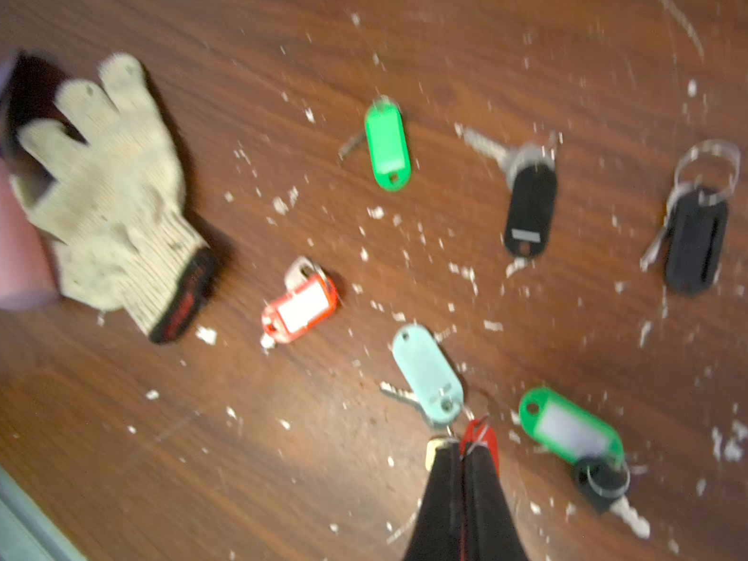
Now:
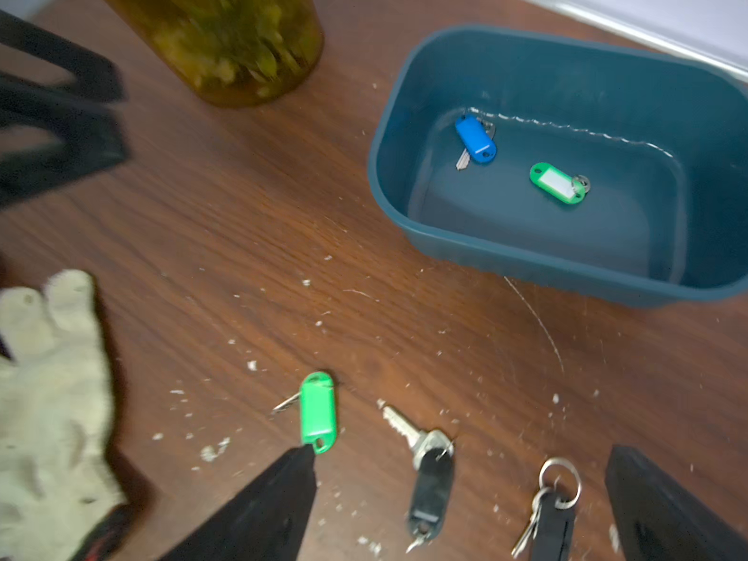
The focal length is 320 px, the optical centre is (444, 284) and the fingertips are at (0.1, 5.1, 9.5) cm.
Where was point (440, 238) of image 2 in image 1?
out of view
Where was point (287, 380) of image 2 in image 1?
[350, 125]
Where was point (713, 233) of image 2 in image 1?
out of view
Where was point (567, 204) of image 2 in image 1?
out of view
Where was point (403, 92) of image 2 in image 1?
out of view
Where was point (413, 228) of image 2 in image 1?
out of view
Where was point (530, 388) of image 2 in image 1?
[655, 83]
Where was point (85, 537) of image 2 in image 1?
[179, 277]
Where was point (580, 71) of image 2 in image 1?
out of view
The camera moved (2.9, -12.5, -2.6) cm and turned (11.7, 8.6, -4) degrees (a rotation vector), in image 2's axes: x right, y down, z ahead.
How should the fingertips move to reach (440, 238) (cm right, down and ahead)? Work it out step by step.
Match in image 1: out of view, so can't triangulate
Depth ≈ 19.1 cm
Right of the camera ≈ -0.3 cm
Down from the camera ≈ -2.6 cm
Offset = (right, down, depth) - fingertips = (-0.3, -2.6, 19.1) - (0.1, 5.1, 9.5) = (-0.4, -7.7, 9.6) cm
Would the fingertips close on that exact spot? no
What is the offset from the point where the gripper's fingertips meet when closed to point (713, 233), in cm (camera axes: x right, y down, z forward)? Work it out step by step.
Match in image 1: out of view, so can't triangulate
Depth ≈ 22.6 cm
Right of the camera ≈ 19.0 cm
Down from the camera ≈ -3.3 cm
Offset = (right, down, depth) - fingertips = (19.0, -3.3, 22.6) - (0.1, 5.1, 9.5) = (18.9, -8.4, 13.1) cm
Would the fingertips close on that exact spot? no
